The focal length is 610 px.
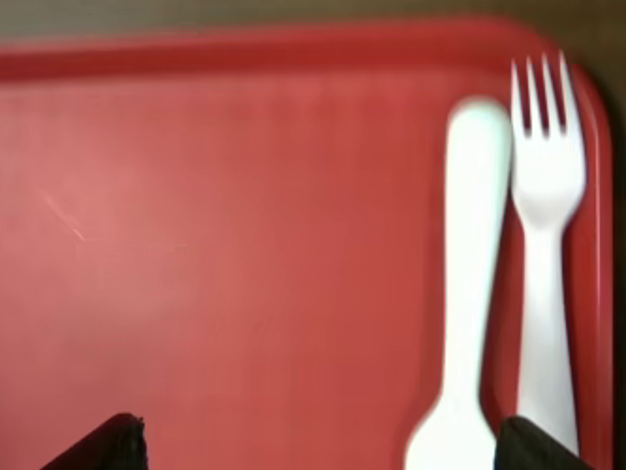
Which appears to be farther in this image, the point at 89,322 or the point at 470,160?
the point at 89,322

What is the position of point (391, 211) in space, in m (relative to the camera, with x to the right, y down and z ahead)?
(0.029, -0.009, 0.225)

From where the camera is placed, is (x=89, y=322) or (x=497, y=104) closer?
(x=497, y=104)

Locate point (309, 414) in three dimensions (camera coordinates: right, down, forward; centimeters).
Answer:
(-0.1, 6.7, 23.0)

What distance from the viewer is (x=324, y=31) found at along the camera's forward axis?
0.219 metres

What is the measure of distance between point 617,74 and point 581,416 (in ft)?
0.390

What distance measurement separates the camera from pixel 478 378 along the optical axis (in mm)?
210

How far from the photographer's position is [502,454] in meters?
0.092

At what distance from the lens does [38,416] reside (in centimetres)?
25.1

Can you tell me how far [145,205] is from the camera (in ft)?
0.801

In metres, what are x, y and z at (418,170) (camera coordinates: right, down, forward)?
(0.039, -0.024, 0.223)

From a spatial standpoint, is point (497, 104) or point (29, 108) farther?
point (29, 108)

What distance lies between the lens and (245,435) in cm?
23.4

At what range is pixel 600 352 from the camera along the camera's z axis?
19.9 cm

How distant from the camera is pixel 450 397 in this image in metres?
0.209

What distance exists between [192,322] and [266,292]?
0.032 metres

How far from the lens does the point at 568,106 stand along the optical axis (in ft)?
0.664

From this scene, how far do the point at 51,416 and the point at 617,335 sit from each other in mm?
219

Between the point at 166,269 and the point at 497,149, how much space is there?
0.133 metres

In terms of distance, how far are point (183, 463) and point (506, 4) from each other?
21.2cm

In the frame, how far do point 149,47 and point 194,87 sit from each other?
0.022 metres
